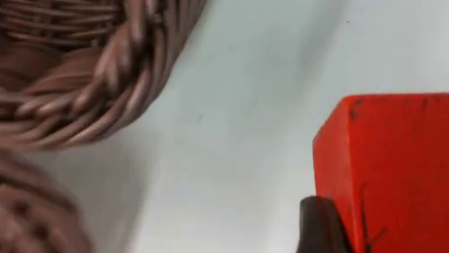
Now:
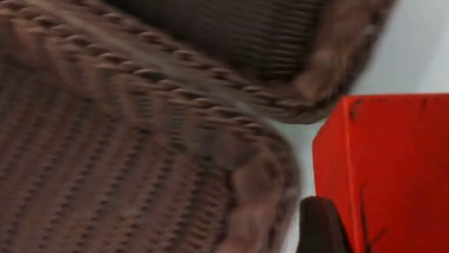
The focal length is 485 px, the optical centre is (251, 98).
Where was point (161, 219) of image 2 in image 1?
out of view
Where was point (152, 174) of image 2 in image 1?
out of view
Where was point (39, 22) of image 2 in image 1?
out of view
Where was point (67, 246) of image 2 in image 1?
out of view
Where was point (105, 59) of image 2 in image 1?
out of view
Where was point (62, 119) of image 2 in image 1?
out of view
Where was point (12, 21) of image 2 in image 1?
out of view
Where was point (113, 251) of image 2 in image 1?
out of view
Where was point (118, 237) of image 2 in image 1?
out of view
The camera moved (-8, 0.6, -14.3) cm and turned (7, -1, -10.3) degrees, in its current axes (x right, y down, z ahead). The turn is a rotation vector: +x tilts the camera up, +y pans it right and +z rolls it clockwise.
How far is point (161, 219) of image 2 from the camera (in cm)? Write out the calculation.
In image 1: out of view, so can't triangulate
Depth by eye ~ 31.4 cm
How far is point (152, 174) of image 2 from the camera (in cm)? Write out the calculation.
In image 1: out of view, so can't triangulate
Depth by eye ~ 32.1 cm
